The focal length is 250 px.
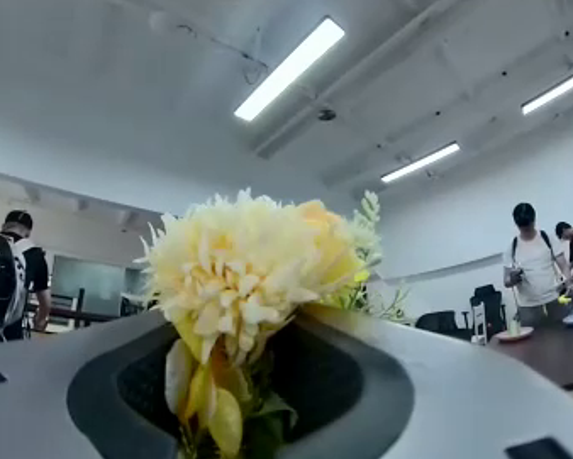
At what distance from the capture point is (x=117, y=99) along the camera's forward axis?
107.71 inches

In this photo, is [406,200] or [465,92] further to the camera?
[406,200]

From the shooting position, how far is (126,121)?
9.157 feet

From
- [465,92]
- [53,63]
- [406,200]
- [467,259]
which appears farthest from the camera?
[406,200]

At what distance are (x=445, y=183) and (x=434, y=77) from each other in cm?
260.5

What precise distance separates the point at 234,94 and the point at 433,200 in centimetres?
451.4

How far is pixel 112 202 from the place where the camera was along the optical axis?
100.78 inches

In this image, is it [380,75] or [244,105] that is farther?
[380,75]

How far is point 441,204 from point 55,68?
23.363ft

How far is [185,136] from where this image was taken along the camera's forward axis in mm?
3400

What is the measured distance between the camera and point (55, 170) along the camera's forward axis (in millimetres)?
2112

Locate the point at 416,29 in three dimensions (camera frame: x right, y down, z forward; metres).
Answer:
(1.630, -2.216, 2.334)

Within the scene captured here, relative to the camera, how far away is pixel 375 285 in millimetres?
5849

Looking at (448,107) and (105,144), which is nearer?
(105,144)

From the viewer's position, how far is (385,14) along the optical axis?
222.0cm

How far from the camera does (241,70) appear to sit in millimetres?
2854

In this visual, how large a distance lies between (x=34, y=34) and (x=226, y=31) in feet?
8.468

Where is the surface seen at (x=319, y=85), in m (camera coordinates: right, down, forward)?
(0.504, -1.919, 3.142)

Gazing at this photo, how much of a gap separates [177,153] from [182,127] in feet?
1.526

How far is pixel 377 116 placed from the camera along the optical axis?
3.741m

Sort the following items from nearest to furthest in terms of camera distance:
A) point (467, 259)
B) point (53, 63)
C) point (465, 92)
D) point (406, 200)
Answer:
point (53, 63) < point (465, 92) < point (467, 259) < point (406, 200)

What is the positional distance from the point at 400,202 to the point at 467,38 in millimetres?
3773

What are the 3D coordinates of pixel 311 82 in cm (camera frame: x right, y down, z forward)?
(38.4, -194.0, 308.0)
